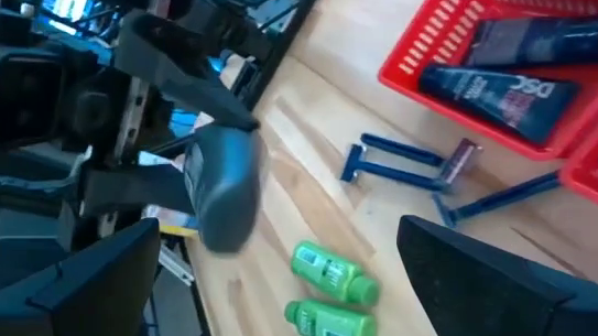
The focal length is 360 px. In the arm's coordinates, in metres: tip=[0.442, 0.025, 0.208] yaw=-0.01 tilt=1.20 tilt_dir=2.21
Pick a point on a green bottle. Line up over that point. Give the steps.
Green bottle: at (339, 327)
Spot straight below the gripper: (570, 298)
Offset right in the image ≈ -0.157 m
Offset up in the image ≈ -0.008 m
Image right, in the arm's axes = (cos(yaw), sin(yaw)) = (cos(-0.01), sin(-0.01)) = (1.000, -0.010)
Image up, in the arm's axes = (-sin(yaw), cos(yaw)) = (0.010, 1.000)
Move = offset right * image right + offset up * image up = -0.157 * (1.000, -0.010) + (-0.008) * (0.010, 1.000) = (-0.157, -0.006) m
Goal = tip + move = (0.442, 0.025) + (-0.157, -0.006) = (0.285, 0.019) m
Length of the move = sqrt((-0.157)^2 + (-0.006)^2) = 0.157 m
Lined up before the move (within 0.02 m)? 0.157 >= 0.02, so no
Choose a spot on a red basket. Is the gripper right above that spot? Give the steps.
Red basket: at (465, 0)
Spot straight below the gripper: (570, 298)
Offset right in the image ≈ 0.017 m, after correcting for the viewing angle (in raw pixels, the point is left of the landing spot)
Offset up in the image ≈ 0.229 m
Image right, in the arm's axes = (cos(yaw), sin(yaw)) = (cos(-0.01), sin(-0.01)) = (1.000, -0.010)
Image up, in the arm's axes = (-sin(yaw), cos(yaw)) = (0.010, 1.000)
Move = offset right * image right + offset up * image up = 0.017 * (1.000, -0.010) + 0.229 * (0.010, 1.000) = (0.019, 0.229) m
Goal = tip + move = (0.442, 0.025) + (0.019, 0.229) = (0.461, 0.254) m
Length of the move = sqrt(0.019^2 + 0.229^2) = 0.230 m
Lined up (within 0.02 m)? 0.230 >= 0.02, so no
